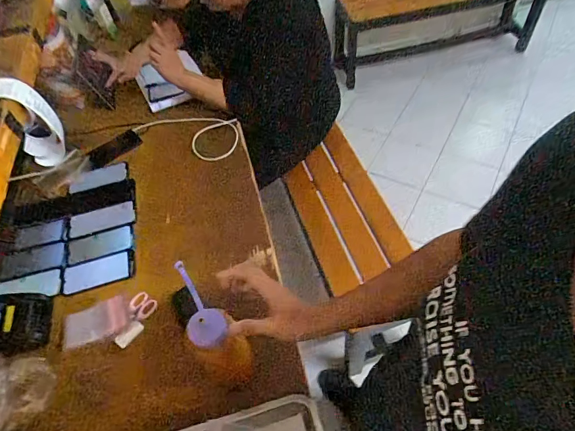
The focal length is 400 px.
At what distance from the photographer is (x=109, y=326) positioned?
83.2 centimetres

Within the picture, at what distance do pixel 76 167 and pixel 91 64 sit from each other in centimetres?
38.6

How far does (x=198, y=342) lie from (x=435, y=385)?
35.7 centimetres

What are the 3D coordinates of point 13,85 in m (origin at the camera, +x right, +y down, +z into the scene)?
(-0.498, -0.237, 0.719)

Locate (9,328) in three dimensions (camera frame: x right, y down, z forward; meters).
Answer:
(-0.558, 0.227, 0.794)

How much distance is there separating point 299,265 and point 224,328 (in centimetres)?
83.6

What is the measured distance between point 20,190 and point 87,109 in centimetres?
37.8

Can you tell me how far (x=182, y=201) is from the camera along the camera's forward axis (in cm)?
104.2

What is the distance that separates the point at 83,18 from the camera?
154.0cm

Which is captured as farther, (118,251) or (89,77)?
(89,77)

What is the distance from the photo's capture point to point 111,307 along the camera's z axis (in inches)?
33.61

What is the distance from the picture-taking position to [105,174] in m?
1.098

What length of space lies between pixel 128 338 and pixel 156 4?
137.7cm

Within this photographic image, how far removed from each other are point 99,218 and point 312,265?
0.712 meters

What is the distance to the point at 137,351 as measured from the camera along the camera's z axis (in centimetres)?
83.2

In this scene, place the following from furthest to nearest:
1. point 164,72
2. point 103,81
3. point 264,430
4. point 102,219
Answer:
point 103,81 → point 164,72 → point 102,219 → point 264,430

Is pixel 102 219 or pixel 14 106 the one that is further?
pixel 102 219

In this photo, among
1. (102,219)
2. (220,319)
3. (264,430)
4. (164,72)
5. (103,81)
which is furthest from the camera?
(103,81)

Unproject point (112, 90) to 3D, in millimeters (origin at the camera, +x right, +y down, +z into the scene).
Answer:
(-578, -415, 1310)

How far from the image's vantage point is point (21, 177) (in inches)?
41.15

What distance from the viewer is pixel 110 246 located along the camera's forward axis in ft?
3.142

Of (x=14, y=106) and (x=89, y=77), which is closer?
(x=14, y=106)

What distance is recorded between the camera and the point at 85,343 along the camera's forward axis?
31.97 inches
